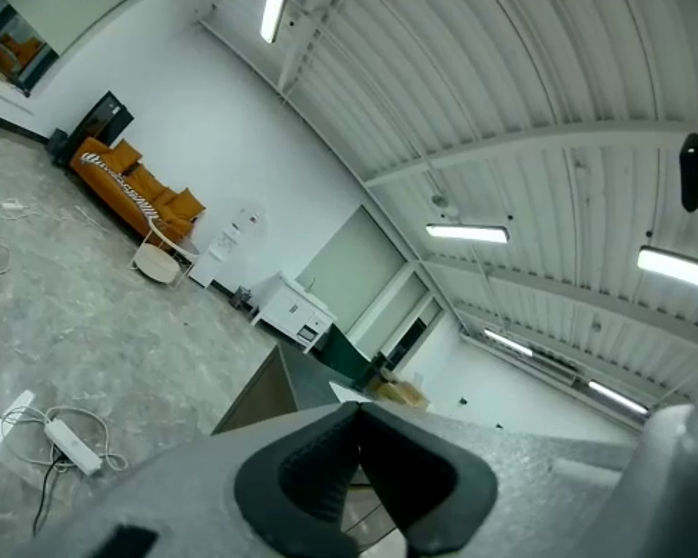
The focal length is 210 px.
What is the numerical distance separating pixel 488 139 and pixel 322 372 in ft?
6.98

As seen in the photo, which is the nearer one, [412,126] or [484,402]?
[412,126]

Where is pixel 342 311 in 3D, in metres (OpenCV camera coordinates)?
(-0.115, 0.565, 3.762)

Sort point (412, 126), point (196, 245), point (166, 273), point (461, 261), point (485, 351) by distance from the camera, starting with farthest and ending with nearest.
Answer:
1. point (485, 351)
2. point (461, 261)
3. point (196, 245)
4. point (412, 126)
5. point (166, 273)

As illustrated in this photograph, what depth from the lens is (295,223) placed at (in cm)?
307.2

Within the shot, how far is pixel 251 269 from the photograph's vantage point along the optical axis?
291.0 centimetres

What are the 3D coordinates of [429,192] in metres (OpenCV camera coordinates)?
(1.047, -1.153, 2.658)

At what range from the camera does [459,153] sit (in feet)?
5.43

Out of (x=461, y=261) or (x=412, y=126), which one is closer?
(x=412, y=126)

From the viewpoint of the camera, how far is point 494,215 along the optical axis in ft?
7.06

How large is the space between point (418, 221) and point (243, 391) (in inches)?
133.48

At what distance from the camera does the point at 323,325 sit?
3046mm

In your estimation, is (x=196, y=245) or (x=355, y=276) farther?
(x=355, y=276)

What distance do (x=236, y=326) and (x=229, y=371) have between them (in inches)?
35.03

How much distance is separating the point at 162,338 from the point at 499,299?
4511mm

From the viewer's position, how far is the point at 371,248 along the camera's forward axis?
3757 mm

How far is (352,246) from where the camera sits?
3.58m

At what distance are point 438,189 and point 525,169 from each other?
105.1 centimetres

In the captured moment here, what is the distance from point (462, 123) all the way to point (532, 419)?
17.452 feet

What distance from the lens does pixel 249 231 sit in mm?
2654

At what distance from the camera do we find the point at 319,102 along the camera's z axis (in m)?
2.52

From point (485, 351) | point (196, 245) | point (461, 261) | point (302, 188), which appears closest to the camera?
point (196, 245)

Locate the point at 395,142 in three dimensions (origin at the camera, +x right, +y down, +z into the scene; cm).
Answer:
(53.6, -164.3, 235.1)
